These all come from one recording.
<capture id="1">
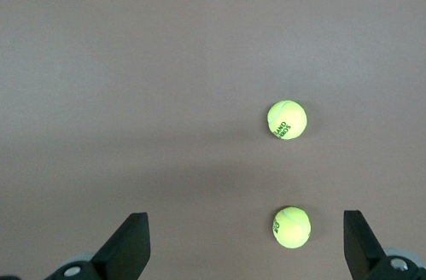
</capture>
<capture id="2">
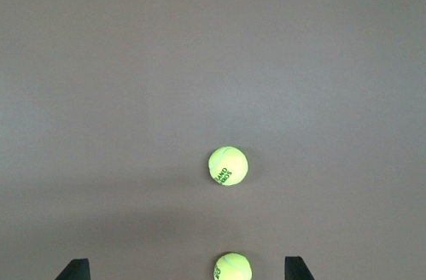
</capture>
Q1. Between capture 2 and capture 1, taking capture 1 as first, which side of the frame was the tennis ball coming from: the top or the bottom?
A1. the top

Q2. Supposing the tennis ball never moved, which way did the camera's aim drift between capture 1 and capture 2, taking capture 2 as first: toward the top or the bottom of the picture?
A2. the bottom

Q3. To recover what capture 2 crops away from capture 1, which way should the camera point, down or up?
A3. down

